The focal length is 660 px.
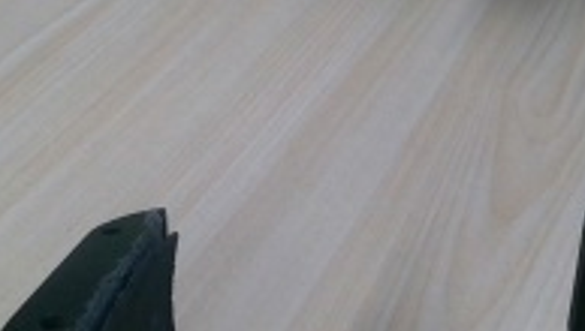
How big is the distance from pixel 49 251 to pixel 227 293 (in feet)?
0.157

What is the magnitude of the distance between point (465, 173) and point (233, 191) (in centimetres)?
7.2

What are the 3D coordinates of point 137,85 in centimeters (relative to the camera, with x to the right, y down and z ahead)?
(-4.9, -2.5, 21.4)

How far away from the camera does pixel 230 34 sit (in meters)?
0.234

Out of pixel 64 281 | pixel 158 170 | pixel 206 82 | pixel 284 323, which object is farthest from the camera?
pixel 206 82

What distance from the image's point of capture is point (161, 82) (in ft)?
0.707

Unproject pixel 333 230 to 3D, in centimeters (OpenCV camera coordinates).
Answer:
(1.2, 1.9, 18.5)

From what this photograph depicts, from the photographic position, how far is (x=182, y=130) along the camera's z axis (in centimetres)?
20.3

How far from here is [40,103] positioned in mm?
205

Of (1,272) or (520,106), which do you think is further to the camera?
(520,106)

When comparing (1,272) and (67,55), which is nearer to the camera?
(1,272)

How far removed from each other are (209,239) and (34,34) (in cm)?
10.0

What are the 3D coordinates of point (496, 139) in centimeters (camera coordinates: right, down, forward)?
(6.7, -0.8, 21.4)

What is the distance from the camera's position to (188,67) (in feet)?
0.724

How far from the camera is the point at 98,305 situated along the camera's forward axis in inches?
2.91

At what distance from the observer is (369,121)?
0.700 feet

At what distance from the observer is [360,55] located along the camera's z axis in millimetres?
234

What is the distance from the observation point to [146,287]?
0.087 metres

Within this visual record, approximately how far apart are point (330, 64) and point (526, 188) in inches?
3.07

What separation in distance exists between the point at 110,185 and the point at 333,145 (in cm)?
6.8

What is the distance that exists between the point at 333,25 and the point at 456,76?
0.159ft

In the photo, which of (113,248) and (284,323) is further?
(284,323)

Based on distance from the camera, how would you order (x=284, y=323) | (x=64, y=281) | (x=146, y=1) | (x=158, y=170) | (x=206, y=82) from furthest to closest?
1. (x=146, y=1)
2. (x=206, y=82)
3. (x=158, y=170)
4. (x=284, y=323)
5. (x=64, y=281)
